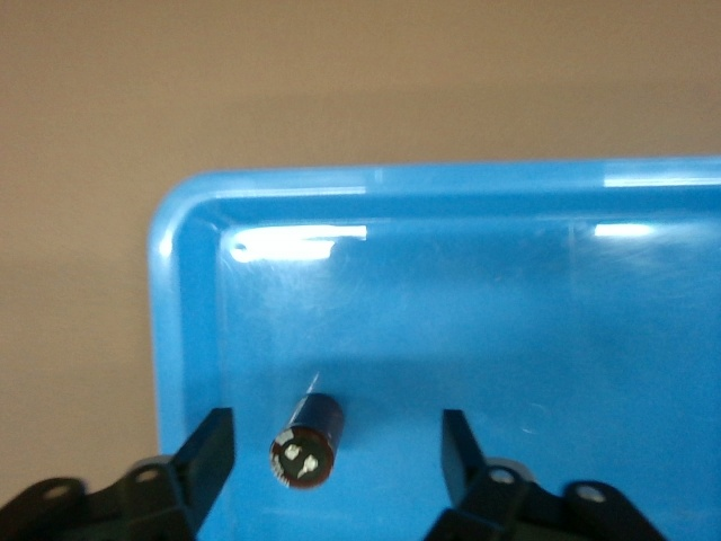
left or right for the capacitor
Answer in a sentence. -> The capacitor is positioned to the gripper's left.
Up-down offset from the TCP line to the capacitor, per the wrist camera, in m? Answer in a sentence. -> To line the gripper up with the capacitor in its own frame, it must move 0.014 metres down.
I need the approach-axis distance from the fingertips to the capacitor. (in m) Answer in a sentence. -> The axial distance from the jaws to the capacitor is 0.021 metres.
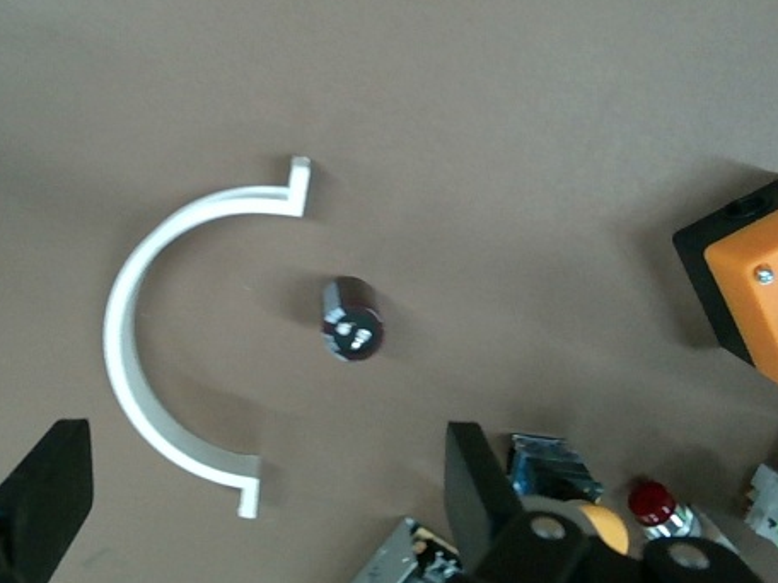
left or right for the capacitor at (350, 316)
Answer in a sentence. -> The capacitor at (350, 316) is positioned to the gripper's right.
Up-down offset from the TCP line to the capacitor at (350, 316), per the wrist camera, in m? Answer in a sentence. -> To line the gripper up with the capacitor at (350, 316) in its own frame, it must move 0.002 metres up.
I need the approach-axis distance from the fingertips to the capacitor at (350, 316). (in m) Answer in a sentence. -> The axial distance from the jaws to the capacitor at (350, 316) is 0.144 metres.
